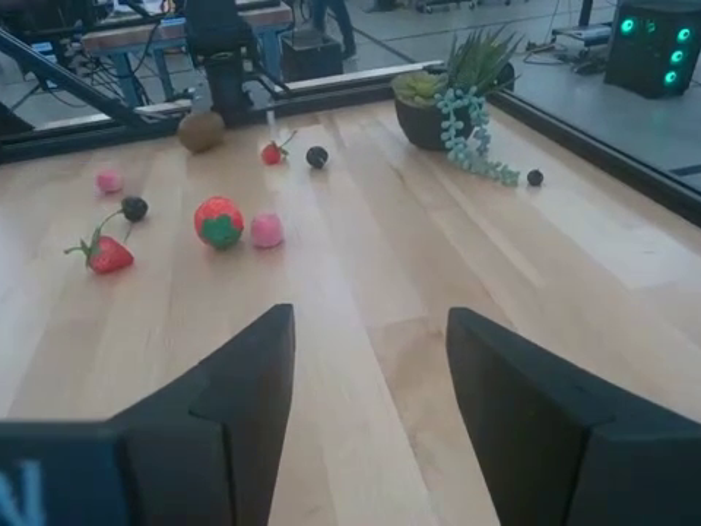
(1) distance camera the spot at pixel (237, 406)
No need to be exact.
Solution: 7 cm.
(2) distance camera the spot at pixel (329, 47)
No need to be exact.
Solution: 247 cm.
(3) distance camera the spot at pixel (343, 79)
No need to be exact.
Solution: 76 cm.
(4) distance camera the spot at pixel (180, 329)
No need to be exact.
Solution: 33 cm.
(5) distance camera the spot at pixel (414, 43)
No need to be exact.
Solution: 347 cm.
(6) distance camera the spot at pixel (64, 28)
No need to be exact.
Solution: 154 cm.
